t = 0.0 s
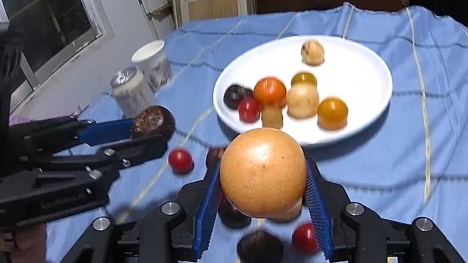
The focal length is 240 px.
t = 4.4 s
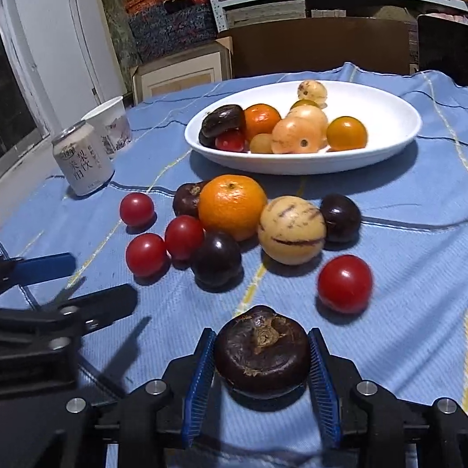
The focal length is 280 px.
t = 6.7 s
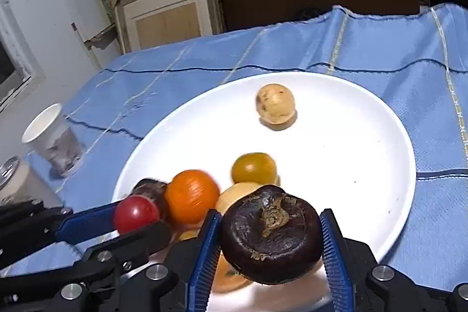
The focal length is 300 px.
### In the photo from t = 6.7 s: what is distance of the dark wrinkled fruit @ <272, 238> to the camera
Approx. 10 centimetres

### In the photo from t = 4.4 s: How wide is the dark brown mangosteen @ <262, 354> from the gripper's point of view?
Approx. 4 centimetres

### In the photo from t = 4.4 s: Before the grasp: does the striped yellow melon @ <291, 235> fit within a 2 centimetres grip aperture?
No

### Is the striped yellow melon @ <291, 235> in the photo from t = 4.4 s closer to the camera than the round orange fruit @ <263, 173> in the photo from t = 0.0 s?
No

